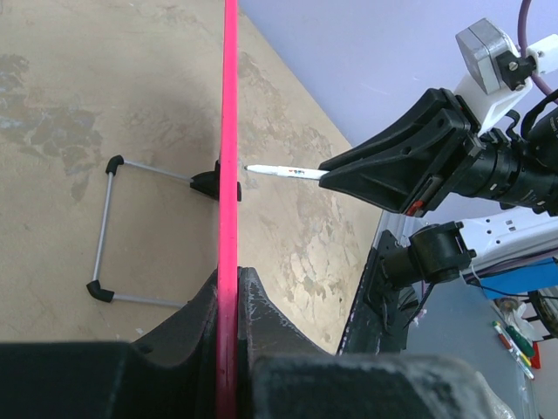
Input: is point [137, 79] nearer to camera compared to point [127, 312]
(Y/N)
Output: N.
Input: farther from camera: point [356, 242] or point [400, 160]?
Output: Point [356, 242] sits farther back.
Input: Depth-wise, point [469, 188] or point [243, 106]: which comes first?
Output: Point [469, 188].
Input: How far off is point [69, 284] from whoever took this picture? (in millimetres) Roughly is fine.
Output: It's roughly 312 millimetres from the lens.
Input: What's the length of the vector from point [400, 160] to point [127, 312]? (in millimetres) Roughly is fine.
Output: roughly 280 millimetres
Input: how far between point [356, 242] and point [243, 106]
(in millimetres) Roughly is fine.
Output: 306 millimetres or so.
